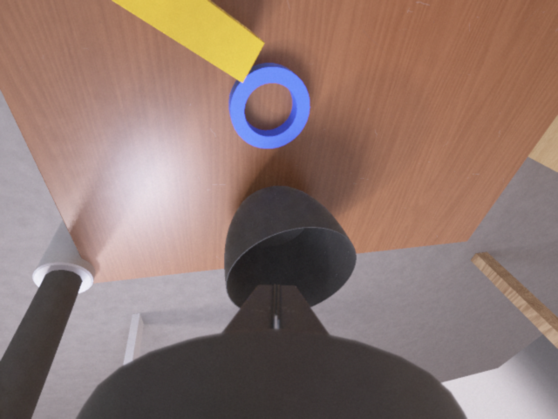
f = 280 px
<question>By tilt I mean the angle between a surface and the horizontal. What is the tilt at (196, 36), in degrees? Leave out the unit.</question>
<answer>0</answer>
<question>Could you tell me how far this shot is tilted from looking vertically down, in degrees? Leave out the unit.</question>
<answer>41</answer>
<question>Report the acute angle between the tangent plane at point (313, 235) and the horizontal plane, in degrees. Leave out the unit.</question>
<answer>69</answer>
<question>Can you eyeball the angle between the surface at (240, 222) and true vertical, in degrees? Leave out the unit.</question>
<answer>9</answer>
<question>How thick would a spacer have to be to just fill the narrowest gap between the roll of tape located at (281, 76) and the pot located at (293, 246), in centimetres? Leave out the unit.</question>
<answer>7</answer>
